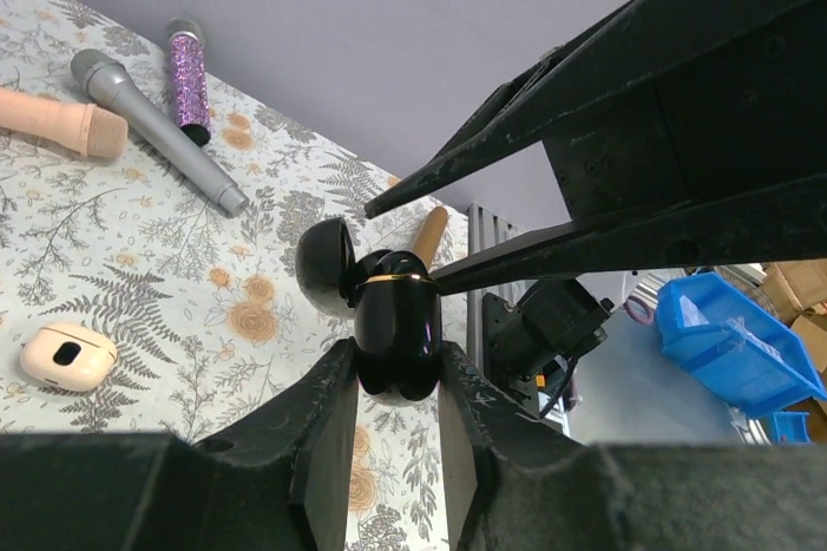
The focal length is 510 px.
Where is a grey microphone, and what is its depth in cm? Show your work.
Pixel: (104, 79)
Edge pixels: (77, 53), (238, 213)
Span in the image = √((238 - 77)² + (213 - 53)²) = 227 px
Real span ≈ 23.5 cm
Depth = focal length × real span / span in the image = 510 × 23.5 / 227 = 52.8 cm
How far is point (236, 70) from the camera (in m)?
0.724
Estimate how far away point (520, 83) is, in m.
0.187
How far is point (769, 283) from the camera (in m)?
2.918
